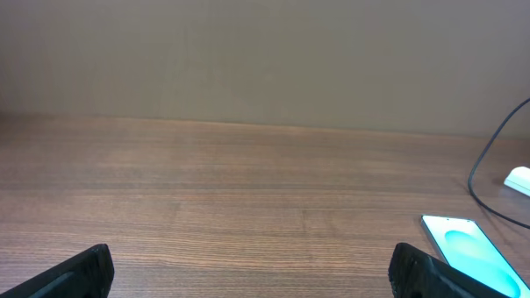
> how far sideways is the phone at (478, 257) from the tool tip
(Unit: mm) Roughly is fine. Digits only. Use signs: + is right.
+261
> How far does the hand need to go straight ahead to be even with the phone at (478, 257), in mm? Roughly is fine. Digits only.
171
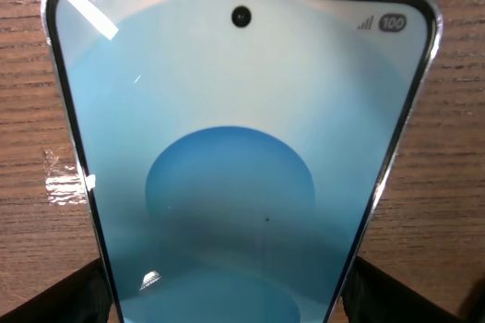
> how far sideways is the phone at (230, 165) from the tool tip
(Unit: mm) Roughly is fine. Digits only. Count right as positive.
+1
